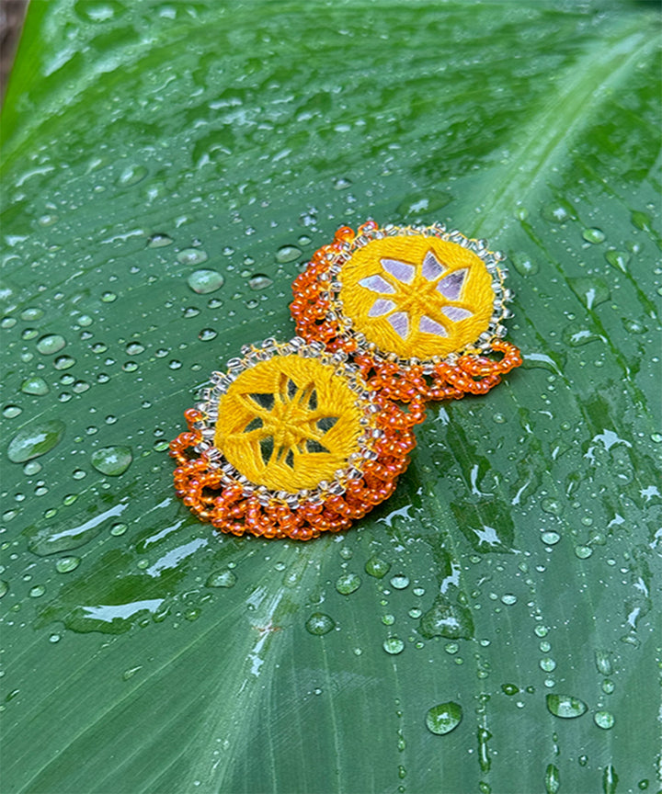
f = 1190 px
estimated depth of the orange beaded earring @ (x=291, y=444) (mm) = 195
the orange beaded earring @ (x=291, y=444) grip opening (mm) = 41
